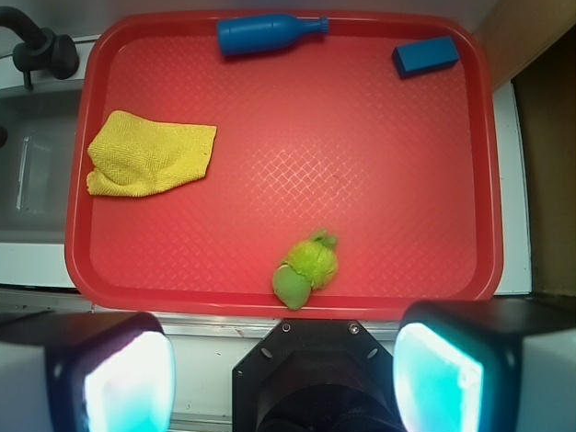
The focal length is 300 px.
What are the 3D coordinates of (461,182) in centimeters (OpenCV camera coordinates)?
(19.4, -3.8, 34.1)

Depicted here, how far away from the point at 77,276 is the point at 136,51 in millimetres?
267

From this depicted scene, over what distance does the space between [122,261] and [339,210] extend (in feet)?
0.792

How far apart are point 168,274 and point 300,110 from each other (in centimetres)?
23.1

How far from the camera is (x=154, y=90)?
338 mm

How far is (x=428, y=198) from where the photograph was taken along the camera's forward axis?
1.105ft

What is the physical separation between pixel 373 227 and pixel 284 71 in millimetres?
203

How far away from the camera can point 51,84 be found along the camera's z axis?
0.342 meters

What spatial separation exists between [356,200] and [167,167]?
0.684ft

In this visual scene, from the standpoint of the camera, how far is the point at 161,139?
12.82 inches

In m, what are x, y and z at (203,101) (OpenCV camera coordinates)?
(-0.095, -0.130, 0.339)

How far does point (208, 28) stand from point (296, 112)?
0.143 metres

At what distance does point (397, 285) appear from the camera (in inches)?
12.75

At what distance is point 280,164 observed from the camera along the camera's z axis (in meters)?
0.335

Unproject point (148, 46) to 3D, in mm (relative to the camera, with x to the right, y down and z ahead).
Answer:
(-165, -202, 344)

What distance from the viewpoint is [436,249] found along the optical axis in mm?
330

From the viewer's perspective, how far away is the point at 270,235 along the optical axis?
0.325 m

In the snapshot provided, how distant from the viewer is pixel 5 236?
0.325 m
